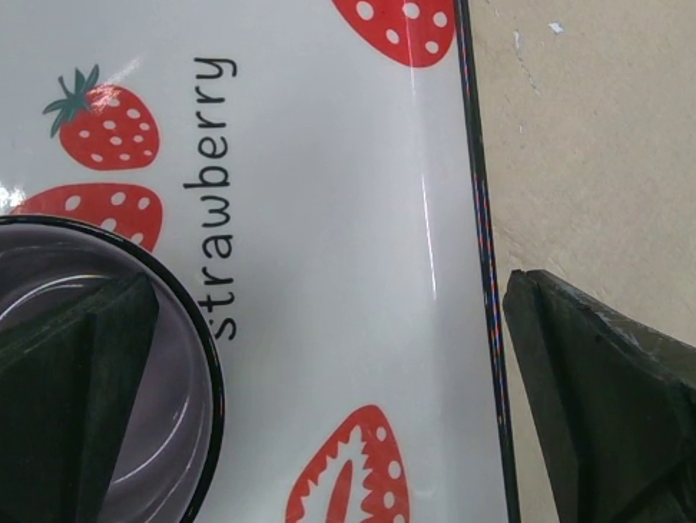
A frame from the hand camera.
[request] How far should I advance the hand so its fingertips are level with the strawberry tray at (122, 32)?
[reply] 11.8 centimeters ahead.
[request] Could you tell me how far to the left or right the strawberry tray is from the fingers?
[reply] 8.4 centimeters left to line up with the strawberry tray.
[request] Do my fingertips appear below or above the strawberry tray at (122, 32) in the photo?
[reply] In the photo, the fingertips are below the strawberry tray at (122, 32).
